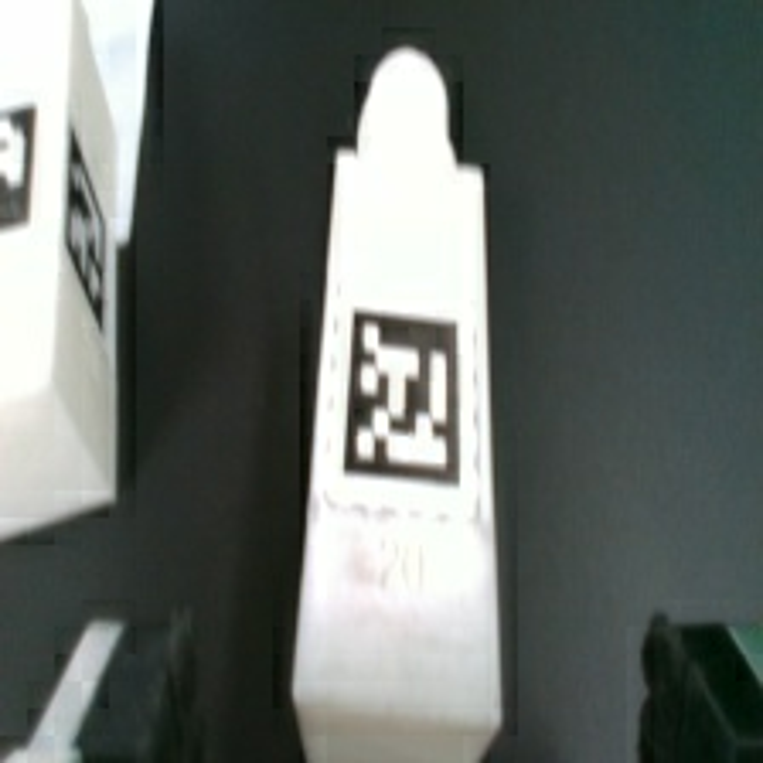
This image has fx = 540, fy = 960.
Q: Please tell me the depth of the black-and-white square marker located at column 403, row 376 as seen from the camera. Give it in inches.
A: 3.7
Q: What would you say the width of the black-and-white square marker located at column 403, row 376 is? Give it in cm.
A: 1.8
